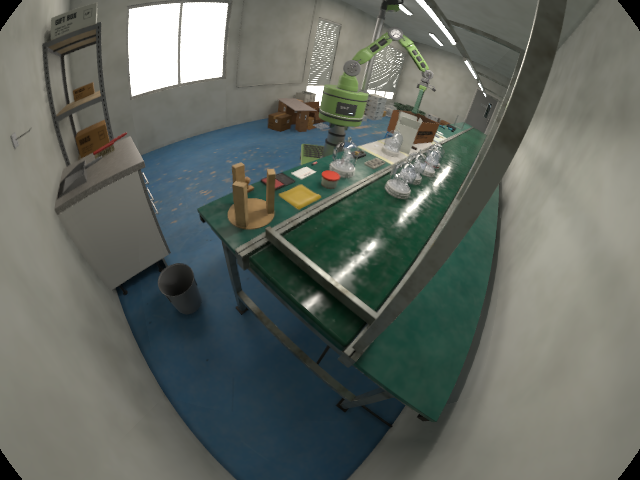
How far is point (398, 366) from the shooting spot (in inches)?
22.72

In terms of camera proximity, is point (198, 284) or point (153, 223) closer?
point (153, 223)

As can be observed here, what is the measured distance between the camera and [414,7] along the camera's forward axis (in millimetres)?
2405

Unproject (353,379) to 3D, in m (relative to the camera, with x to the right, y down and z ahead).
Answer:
(0.199, 0.827, 1.185)

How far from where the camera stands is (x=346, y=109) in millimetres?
1431

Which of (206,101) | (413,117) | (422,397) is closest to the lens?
(422,397)

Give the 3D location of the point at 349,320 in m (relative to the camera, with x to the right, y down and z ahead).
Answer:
(0.090, 0.245, 0.668)

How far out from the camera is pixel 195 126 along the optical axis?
10.106 feet

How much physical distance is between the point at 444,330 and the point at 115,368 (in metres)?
1.291

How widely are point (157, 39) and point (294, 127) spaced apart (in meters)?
2.859

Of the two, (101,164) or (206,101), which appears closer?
(101,164)

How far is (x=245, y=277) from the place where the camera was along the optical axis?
5.150 ft

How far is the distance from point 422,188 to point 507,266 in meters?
0.755

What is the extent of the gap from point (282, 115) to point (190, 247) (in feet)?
9.593

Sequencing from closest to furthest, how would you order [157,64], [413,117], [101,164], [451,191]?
[101,164] → [451,191] → [413,117] → [157,64]

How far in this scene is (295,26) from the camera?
299.5 centimetres

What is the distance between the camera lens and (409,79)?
21.712 feet

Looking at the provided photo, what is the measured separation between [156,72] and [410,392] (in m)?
4.088

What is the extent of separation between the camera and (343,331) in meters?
0.640

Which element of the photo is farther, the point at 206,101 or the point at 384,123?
the point at 384,123

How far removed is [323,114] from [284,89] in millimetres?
3285

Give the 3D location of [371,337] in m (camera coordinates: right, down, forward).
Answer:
(0.122, 0.231, 0.503)

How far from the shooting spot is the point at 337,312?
68.2cm
